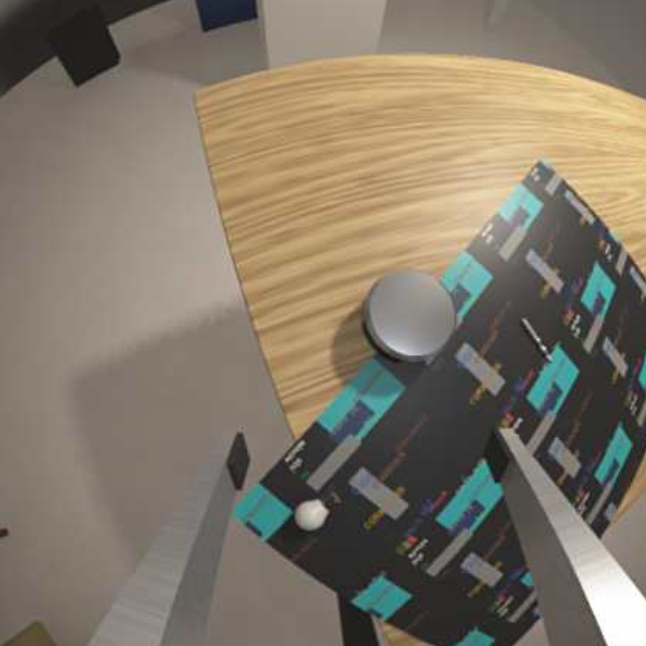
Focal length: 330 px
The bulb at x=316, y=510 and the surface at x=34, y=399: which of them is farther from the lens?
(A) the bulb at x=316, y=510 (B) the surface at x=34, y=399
(B)
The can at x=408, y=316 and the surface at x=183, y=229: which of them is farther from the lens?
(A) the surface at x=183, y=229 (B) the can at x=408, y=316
(A)
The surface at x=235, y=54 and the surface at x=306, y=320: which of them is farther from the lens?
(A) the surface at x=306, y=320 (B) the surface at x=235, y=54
(B)
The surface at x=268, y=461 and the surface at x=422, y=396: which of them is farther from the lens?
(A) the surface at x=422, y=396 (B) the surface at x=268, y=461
(B)
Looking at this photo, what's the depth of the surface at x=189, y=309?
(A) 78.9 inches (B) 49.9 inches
(B)
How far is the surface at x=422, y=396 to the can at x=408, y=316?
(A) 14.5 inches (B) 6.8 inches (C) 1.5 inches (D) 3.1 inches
(D)
